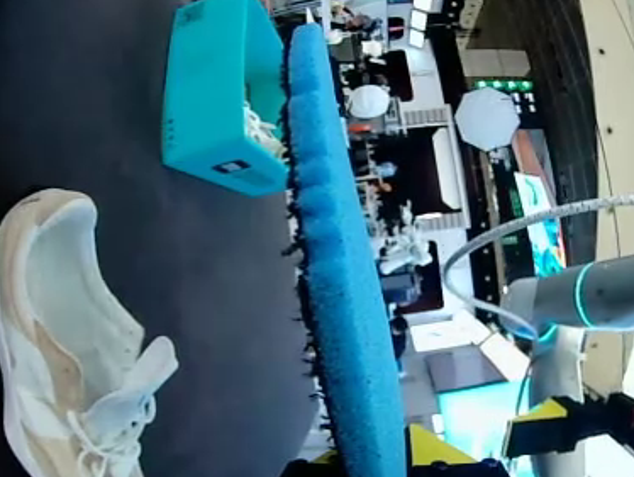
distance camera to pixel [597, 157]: 4.34 m
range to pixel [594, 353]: 4.54 m
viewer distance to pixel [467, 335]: 6.22 m
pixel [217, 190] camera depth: 0.68 m
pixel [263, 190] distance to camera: 0.81 m
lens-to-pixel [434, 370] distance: 5.90 m
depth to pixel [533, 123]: 5.98 m
